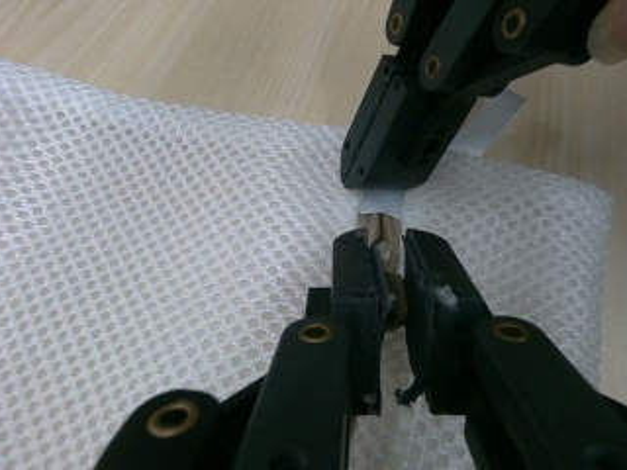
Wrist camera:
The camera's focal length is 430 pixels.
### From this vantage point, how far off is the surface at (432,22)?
4.0 inches

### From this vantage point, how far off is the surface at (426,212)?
4.9 inches

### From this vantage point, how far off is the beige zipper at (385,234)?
4.6 inches

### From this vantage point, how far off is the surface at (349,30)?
7.1 inches

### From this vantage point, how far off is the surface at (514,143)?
5.6 inches

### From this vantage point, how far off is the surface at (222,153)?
5.7 inches

